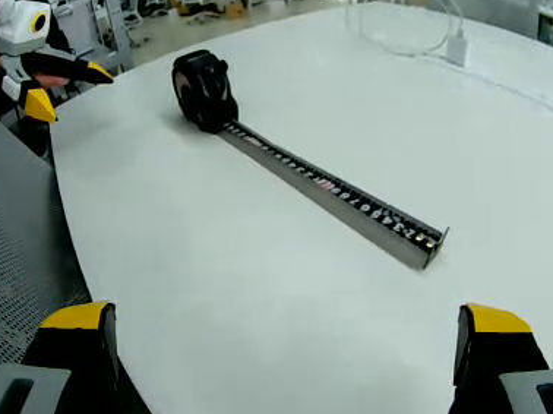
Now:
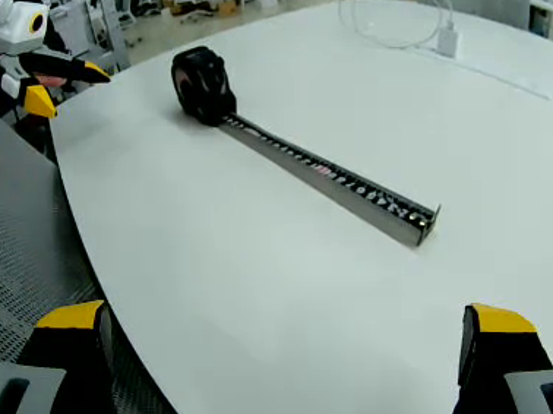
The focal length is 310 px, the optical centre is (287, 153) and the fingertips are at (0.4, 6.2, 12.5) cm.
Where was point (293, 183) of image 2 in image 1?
[294, 196]
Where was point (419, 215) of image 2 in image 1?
[426, 236]
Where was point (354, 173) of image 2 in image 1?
[359, 189]
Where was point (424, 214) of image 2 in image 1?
[432, 235]
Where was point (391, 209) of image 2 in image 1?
[397, 229]
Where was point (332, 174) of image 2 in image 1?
[336, 189]
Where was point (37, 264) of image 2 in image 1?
[29, 271]
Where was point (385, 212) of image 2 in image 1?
[390, 232]
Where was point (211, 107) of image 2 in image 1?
[211, 113]
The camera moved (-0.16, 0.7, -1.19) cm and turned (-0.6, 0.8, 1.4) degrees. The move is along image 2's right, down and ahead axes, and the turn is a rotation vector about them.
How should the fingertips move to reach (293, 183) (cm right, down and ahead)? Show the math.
Same point in image 1: (294, 196)
Lens distortion: small
Without the rotation = (294, 196) rotated by (0.6, -0.8, -1.4) degrees = (291, 193)
Disparity in y = 193 - 183 = 10 px
Pixels from centre = 193 - 153 = 40 px
Depth = (focal length * move down - pixels from centre * move ahead) / disparity = (310 * 0.7 - 40 * (-1.19)) / 10 = (217 - (-47.6)) / 10 = 264.6 / 10 = 26.5 cm
Right of the camera = (x - centre x) * depth / focal length = (293 - 287) * 26.5 / 310 = 0.5 cm
Down from the camera = (y - centre y) * depth / focal length = (183 - 153) * 26.5 / 310 = 2.6 cm
From the fingertips = (right, down, depth) - fingertips = (0.5, 2.6, 26.5) - (0.4, 6.2, 12.5) = (0.1, -3.6, 14.0) cm
Is that point where the fingertips would close? no
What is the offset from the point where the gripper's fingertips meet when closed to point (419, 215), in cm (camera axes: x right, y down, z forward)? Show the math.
Same point in image 1: (426, 236)
Lens distortion: too large to triangulate
Depth by eye ≈ 20.4 cm
Right of the camera ≈ 9.4 cm
Down from the camera ≈ 4.4 cm
From the fingertips = (right, down, depth) - fingertips = (9.4, 4.4, 20.4) - (0.4, 6.2, 12.5) = (9.0, -1.8, 7.9) cm
Is that point where the fingertips would close? no
